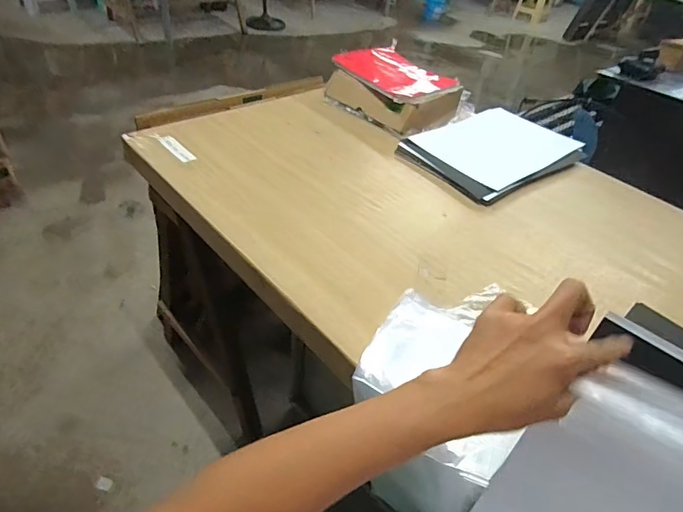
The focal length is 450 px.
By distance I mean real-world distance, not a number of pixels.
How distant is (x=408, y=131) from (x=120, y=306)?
158.3cm

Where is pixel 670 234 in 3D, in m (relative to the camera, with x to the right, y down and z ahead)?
(0.670, -0.044, 0.913)

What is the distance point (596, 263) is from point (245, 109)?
3.028ft

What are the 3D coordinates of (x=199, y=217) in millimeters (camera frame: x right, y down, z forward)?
(-248, -67, 784)

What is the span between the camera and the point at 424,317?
0.615 meters

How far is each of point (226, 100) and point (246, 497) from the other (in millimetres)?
1107

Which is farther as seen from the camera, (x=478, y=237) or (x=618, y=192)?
(x=618, y=192)

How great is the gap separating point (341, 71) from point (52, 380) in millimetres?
1532

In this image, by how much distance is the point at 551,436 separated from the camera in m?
0.405

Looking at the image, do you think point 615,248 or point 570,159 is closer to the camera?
point 615,248

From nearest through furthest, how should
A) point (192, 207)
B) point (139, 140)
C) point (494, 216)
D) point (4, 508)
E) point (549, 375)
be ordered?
point (549, 375), point (192, 207), point (494, 216), point (139, 140), point (4, 508)

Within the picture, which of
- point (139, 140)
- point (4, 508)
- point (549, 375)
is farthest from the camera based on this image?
point (4, 508)

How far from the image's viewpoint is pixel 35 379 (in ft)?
5.540

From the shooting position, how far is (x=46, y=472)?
1474 mm

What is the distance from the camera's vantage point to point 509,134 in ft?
3.911

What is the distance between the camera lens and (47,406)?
163.9 cm

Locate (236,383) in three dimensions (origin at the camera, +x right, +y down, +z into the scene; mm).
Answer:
(-311, 376, 1320)

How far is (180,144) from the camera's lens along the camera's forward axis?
99.6cm

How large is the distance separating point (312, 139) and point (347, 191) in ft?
0.782

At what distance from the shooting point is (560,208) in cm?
94.4

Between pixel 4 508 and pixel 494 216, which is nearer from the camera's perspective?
pixel 494 216

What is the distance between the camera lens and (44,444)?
61.72 inches

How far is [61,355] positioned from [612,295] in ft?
6.094
